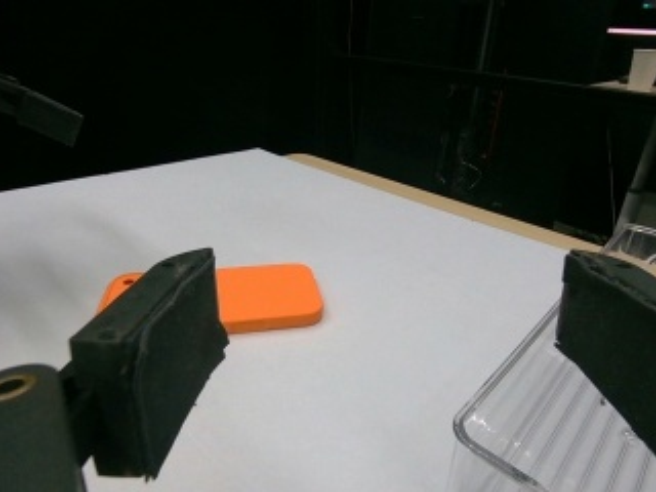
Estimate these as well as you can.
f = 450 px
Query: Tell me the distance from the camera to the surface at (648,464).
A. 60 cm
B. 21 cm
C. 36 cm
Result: B
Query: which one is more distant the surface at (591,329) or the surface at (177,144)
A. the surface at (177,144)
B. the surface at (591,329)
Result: A
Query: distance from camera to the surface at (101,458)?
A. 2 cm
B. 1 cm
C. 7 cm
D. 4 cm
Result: C
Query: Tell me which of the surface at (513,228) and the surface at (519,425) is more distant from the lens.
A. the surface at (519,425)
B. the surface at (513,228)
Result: B
